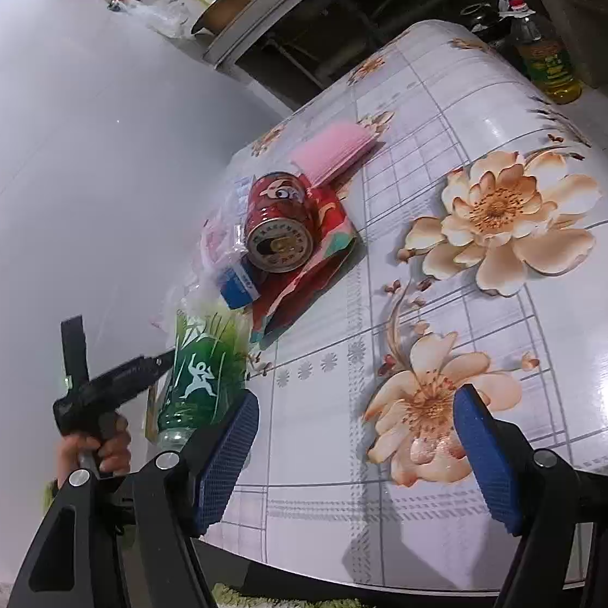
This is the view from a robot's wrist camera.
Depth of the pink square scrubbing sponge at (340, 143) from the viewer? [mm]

Estimated at 319 mm.

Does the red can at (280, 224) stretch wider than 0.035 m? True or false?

True.

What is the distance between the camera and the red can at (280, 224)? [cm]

Estimated at 27.1 cm.

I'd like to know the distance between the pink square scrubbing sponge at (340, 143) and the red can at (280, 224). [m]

Around 0.123 m, point to point.

